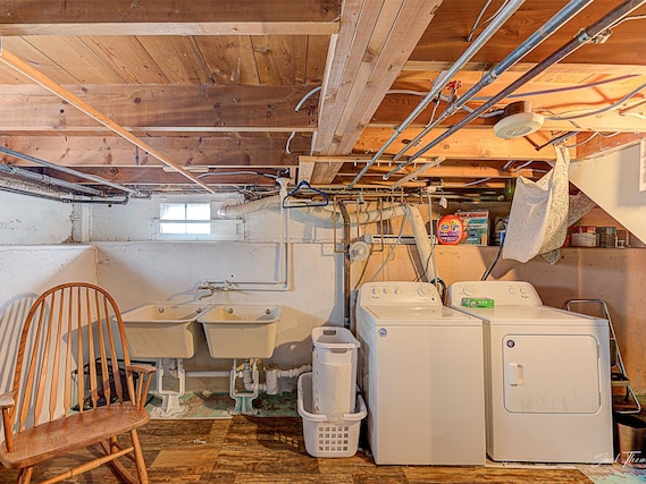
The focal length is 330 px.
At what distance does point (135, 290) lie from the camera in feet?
9.68

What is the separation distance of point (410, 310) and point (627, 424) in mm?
1494

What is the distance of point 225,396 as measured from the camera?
9.37 feet

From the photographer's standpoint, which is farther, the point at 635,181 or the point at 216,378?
the point at 216,378

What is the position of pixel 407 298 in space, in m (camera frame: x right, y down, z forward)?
(0.66, 0.45, 2.70)

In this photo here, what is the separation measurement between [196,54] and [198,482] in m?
2.20

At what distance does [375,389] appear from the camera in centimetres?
209

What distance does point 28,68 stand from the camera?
890 millimetres

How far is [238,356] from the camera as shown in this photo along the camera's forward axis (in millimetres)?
2494

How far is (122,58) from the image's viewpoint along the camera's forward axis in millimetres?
1177

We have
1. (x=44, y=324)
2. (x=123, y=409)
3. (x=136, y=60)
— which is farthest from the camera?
(x=44, y=324)

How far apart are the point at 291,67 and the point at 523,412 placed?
2.34 metres

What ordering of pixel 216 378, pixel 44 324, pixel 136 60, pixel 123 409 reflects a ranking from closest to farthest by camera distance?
pixel 136 60 → pixel 123 409 → pixel 44 324 → pixel 216 378

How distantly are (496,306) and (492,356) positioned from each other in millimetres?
618

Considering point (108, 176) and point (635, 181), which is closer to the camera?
point (635, 181)

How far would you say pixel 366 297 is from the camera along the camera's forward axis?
2.69 m

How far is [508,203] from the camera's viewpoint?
3.24 metres

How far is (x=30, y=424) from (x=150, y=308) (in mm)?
1048

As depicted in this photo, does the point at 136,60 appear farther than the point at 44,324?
No

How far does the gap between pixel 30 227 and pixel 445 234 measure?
356cm

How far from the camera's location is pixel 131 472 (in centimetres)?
197

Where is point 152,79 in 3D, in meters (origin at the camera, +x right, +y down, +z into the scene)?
(-0.72, -0.68, 1.36)

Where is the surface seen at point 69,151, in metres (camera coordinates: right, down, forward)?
(-1.54, -0.55, 1.95)
